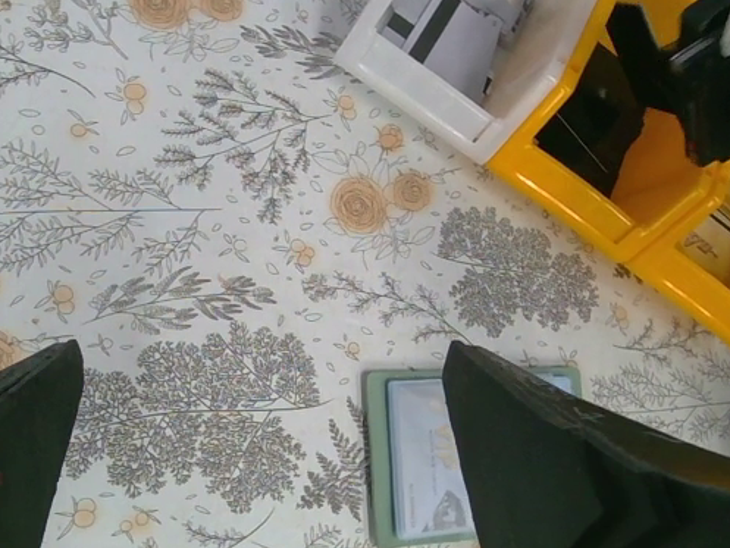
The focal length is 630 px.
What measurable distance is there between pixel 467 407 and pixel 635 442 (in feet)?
0.159

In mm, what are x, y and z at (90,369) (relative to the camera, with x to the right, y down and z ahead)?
(-151, 53, 329)

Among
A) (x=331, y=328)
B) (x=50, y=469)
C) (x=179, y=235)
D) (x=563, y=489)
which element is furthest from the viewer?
(x=331, y=328)

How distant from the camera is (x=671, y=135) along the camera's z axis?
18.83 inches

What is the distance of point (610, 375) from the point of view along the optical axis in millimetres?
471

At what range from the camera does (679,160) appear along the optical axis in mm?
456

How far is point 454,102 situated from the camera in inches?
16.09

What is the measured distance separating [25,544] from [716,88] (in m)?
0.366

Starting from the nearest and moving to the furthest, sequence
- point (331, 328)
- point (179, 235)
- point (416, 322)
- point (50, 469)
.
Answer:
point (50, 469), point (179, 235), point (331, 328), point (416, 322)

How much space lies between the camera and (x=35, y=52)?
34.9 cm

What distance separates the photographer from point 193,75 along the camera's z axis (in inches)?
15.24

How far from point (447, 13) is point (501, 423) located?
1.338 ft

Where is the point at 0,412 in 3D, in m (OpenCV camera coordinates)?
(-0.059, 0.023, 0.095)

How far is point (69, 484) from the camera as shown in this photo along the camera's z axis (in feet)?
1.030

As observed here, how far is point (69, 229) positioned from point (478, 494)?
0.289 meters

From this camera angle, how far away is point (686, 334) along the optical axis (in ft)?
1.665

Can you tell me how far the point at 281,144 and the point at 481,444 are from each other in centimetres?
30.5

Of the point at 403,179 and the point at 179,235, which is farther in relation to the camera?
the point at 403,179

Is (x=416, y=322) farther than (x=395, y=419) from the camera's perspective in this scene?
Yes

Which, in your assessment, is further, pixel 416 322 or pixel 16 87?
pixel 416 322

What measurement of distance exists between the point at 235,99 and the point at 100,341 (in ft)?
0.569

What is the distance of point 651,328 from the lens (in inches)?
19.49

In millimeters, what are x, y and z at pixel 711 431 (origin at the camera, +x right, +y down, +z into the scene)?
(251, 116, 499)
